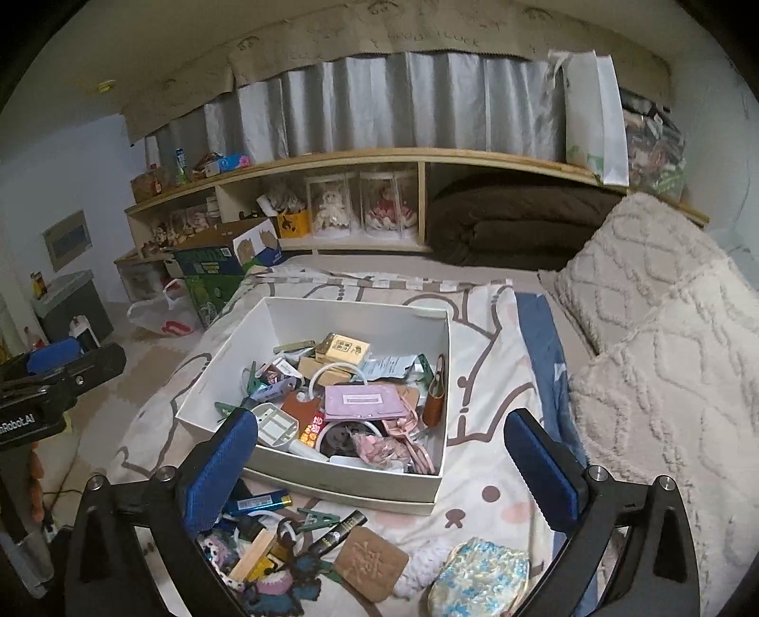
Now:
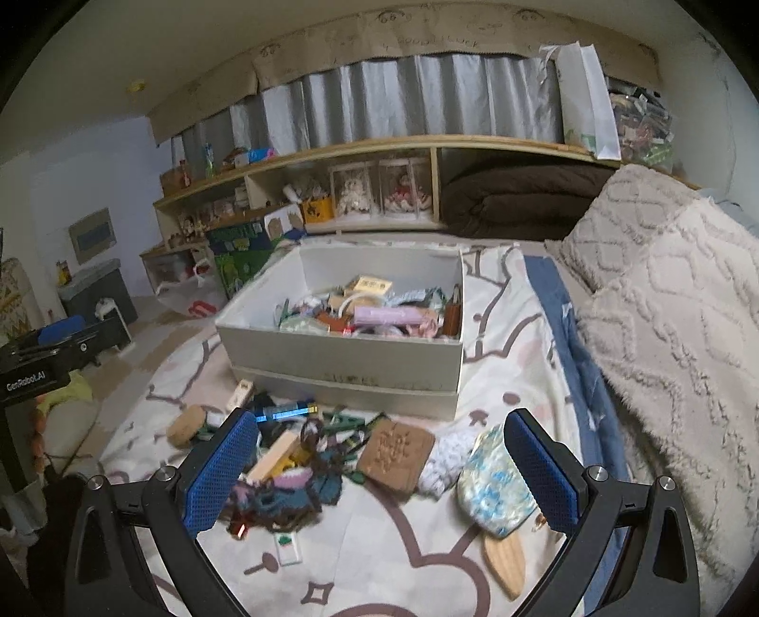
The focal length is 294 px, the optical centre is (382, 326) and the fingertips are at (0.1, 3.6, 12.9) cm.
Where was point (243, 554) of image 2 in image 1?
out of view
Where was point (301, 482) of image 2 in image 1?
[283, 590]
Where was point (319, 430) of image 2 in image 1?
[295, 533]
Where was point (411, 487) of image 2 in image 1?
[385, 596]
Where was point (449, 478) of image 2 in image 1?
[421, 587]
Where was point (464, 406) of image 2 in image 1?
[442, 501]
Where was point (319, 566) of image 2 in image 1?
out of view
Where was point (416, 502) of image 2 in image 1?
[391, 600]
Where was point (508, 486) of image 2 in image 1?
[475, 602]
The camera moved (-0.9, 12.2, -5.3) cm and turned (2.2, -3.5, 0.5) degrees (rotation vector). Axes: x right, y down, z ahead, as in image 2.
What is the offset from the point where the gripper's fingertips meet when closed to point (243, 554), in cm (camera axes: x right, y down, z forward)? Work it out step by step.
Same point in image 1: out of view, so can't triangulate
Depth ~ 19.4 cm
Right of the camera ~ -13.4 cm
Down from the camera ~ 21.9 cm
Offset = (right, down, depth) - fingertips = (-13.4, 21.9, 19.4) - (0.1, 3.6, 12.9) = (-13.5, 18.3, 6.5) cm
Between the fingers? no
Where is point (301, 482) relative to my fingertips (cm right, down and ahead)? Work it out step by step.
Same point in image 1: (283, 590)
Lens distortion: too large to triangulate
Depth ~ 23.8 cm
Right of the camera ~ -7.5 cm
Down from the camera ~ 14.5 cm
Offset = (right, down, depth) - fingertips = (-7.5, 14.5, 23.8) - (0.1, 3.6, 12.9) = (-7.6, 10.9, 10.9) cm
Between the fingers? no
